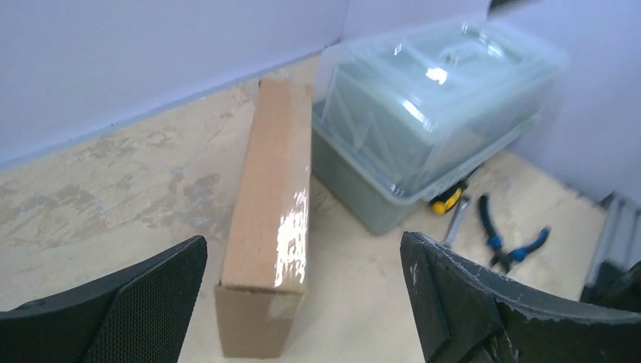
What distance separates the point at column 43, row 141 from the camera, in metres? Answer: 0.497 metres
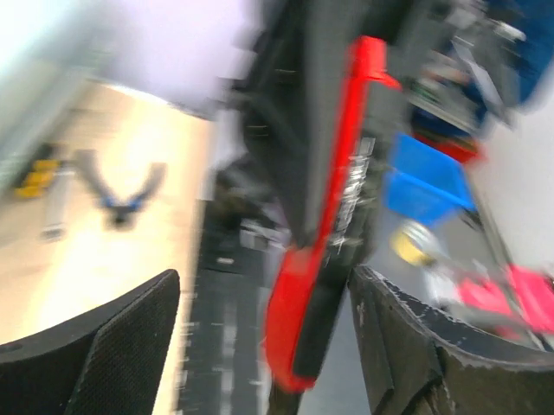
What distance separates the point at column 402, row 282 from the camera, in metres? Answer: 0.751 metres
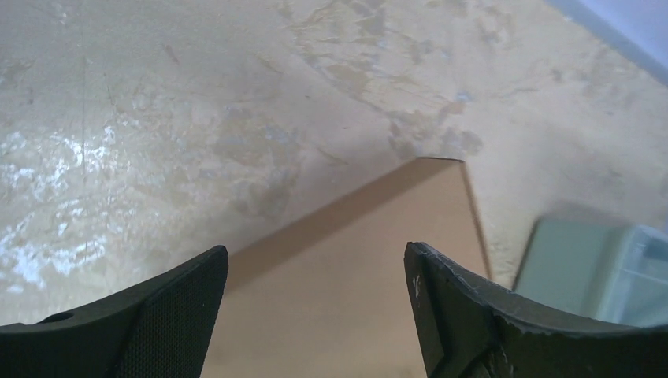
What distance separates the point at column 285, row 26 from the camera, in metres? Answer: 0.266 metres
